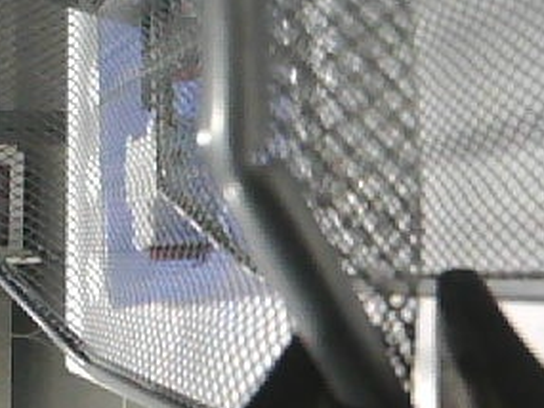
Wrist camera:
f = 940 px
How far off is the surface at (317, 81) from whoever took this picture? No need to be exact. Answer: 8 cm
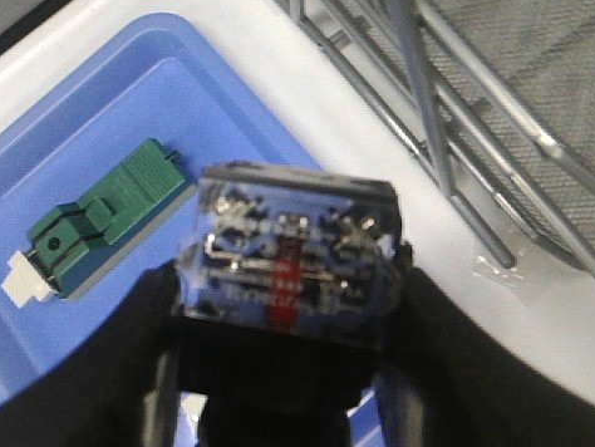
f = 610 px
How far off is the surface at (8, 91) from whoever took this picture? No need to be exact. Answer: 47 cm
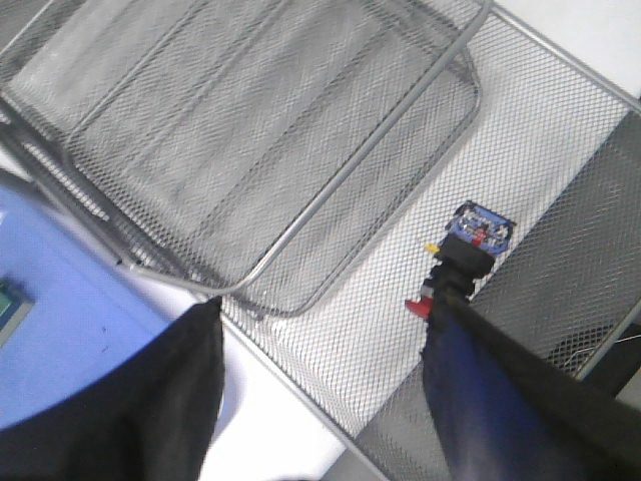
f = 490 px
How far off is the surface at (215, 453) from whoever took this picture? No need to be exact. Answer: 41 cm
